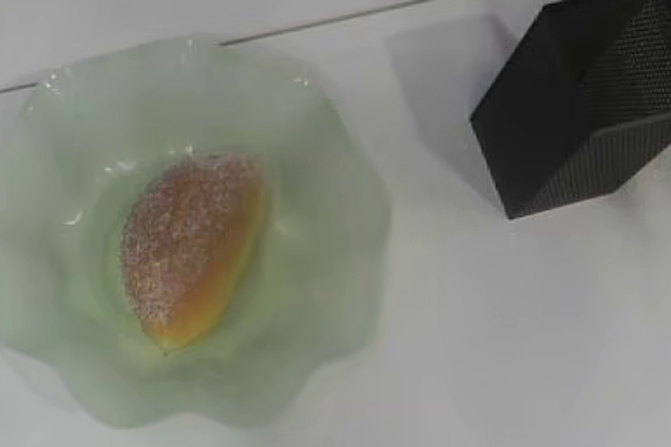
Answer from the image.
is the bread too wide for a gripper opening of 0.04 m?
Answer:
Yes
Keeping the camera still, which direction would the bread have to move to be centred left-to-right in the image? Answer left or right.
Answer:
Right
